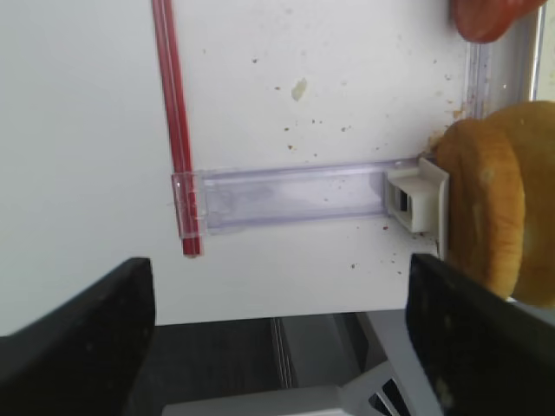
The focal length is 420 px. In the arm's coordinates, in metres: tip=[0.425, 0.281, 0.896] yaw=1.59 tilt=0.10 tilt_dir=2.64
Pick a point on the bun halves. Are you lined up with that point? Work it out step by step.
Bun halves: at (494, 204)
Where the gripper would land: (266, 173)
Offset right in the picture ~ 0.085 m
Offset up in the picture ~ 0.007 m (as if seen from straight overhead; perspective puts the point's pixel below the landing spot)
Picture right, in the arm's axes = (cos(yaw), sin(yaw)) = (cos(1.59), sin(1.59)) = (-0.019, 1.000)
Picture up, in the arm's axes = (-sin(yaw), cos(yaw)) = (-1.000, -0.019)
Move = offset right * picture right + offset up * picture up = 0.085 * (-0.019, 1.000) + 0.007 * (-1.000, -0.019) = (-0.009, 0.085) m
New position = tip + move = (0.425, 0.281) + (-0.009, 0.085) = (0.416, 0.366) m
Length of the move = sqrt((-0.009)**2 + 0.085**2) = 0.085 m
Lined up (within 0.02 m)? 0.085 >= 0.02, so no
